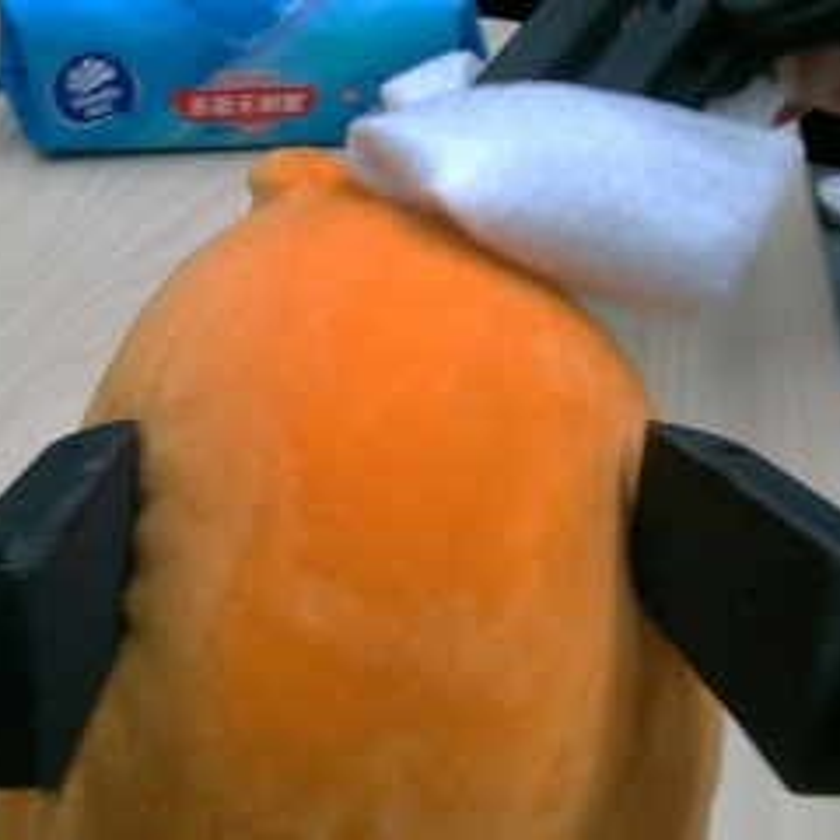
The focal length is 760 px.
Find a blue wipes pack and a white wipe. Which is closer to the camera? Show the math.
Blue wipes pack: pixel (134, 75), depth ~ 30.2 cm
White wipe: pixel (614, 187), depth ~ 10.5 cm
Comparison: 10.5 < 30.2
Answer: white wipe
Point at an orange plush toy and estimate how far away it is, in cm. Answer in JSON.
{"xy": [400, 673], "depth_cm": 8.0}
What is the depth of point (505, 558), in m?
0.084
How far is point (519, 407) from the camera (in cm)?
8.8
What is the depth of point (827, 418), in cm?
24.0
